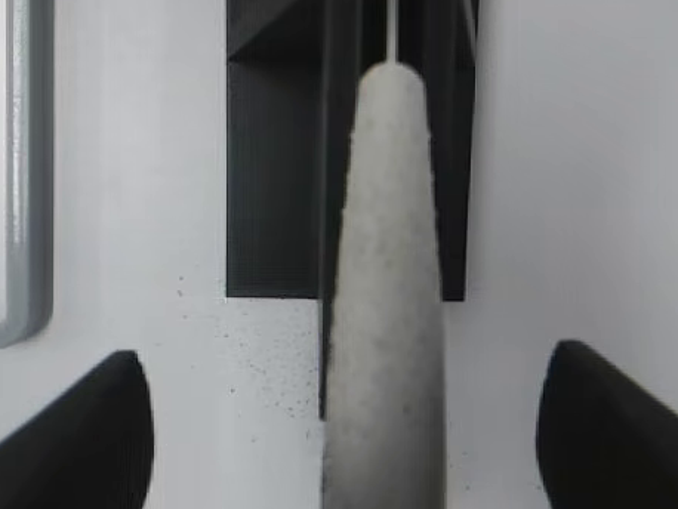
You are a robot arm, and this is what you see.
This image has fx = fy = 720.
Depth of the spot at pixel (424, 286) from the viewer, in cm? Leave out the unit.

9.9

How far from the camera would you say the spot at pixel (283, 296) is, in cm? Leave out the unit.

24.3

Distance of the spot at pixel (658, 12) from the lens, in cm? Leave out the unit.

23.6

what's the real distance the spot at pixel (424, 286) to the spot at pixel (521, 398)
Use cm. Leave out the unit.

17.1

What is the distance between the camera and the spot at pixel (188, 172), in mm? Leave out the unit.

237

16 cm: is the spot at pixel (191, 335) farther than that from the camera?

Yes.

